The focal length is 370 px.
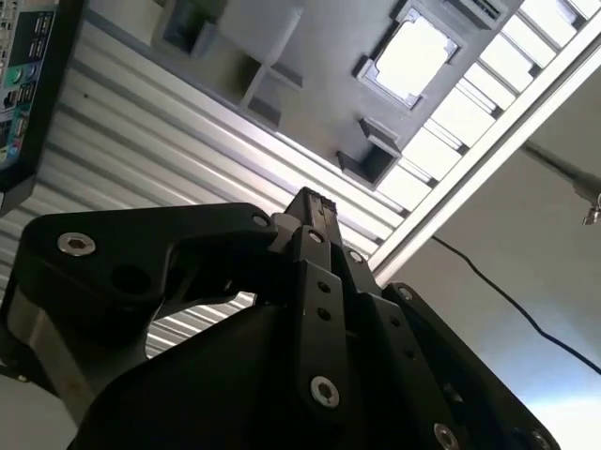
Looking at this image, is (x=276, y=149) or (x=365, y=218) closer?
(x=276, y=149)

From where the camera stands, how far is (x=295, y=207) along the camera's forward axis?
0.478 ft

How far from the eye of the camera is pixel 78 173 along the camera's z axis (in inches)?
13.34

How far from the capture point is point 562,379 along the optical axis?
1706mm

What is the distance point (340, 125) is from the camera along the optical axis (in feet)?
1.028

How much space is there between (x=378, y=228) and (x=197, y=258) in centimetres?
30.2

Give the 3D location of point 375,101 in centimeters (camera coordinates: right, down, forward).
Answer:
(6.2, -10.1, 30.3)

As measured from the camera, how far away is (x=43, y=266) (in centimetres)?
6.4

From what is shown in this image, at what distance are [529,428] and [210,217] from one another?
89mm

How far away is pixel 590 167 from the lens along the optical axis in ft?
2.240

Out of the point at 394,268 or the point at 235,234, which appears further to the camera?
the point at 394,268

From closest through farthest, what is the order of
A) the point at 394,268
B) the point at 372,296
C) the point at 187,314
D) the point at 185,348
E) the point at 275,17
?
the point at 185,348 → the point at 372,296 → the point at 275,17 → the point at 394,268 → the point at 187,314

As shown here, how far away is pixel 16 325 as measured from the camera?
0.073 m

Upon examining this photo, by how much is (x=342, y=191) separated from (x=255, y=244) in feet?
0.845

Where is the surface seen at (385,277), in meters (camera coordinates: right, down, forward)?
(0.094, 0.058, 0.407)

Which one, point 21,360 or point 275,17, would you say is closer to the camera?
point 21,360

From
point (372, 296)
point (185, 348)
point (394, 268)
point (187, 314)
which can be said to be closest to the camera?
point (185, 348)

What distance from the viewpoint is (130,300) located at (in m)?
0.066

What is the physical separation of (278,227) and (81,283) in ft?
0.211

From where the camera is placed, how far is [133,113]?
0.312 m

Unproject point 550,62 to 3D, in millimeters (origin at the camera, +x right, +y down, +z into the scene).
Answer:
(202, -131, 296)

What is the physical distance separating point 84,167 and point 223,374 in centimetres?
33.4

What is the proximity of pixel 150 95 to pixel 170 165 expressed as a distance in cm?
6.3
